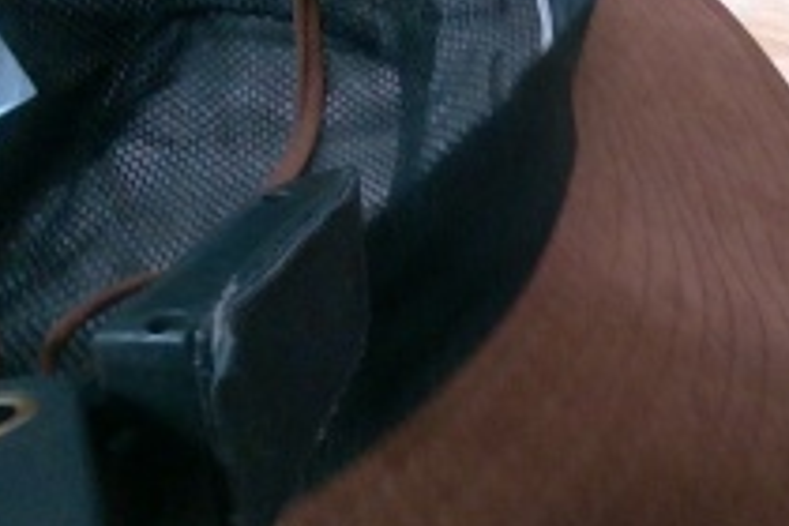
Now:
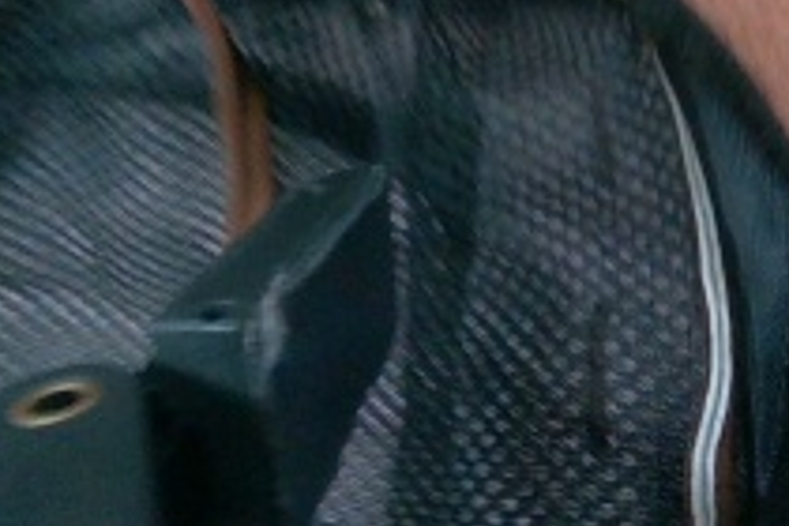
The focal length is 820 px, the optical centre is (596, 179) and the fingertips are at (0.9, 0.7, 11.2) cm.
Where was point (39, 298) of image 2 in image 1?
[181, 151]
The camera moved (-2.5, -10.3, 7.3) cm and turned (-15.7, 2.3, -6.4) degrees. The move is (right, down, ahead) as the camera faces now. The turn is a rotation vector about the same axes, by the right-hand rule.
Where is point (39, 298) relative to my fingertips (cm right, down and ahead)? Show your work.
Same point in image 1: (181, 151)
Lens distortion: small
Corrected for the turn = (181, 151) rotated by (15.7, -2.3, 6.4) degrees = (132, -138)
Shift in y = -138 - 298 = -436 px
Pixels from centre = -138 - 179 = -317 px
Depth = (focal length × move down - pixels from centre × move ahead) / shift = (820 × (-10.3) - (-317) × 7.3) / (-436) = (-8446 - (-2314.1)) / (-436) = -6131.9 / (-436) = 14.1 cm
Right of the camera = (x - centre x) × depth / focal length = (39 - 596) × 14.1 / 820 = -9.6 cm
Down from the camera = (y - centre y) × depth / focal length = (298 - 179) × 14.1 / 820 = 2.0 cm
From the fingertips = (right, down, depth) - fingertips = (-9.6, 2.0, 14.1) - (0.9, 0.7, 11.2) = (-10.5, 1.3, 2.9) cm
Is that point where the fingertips would close? no
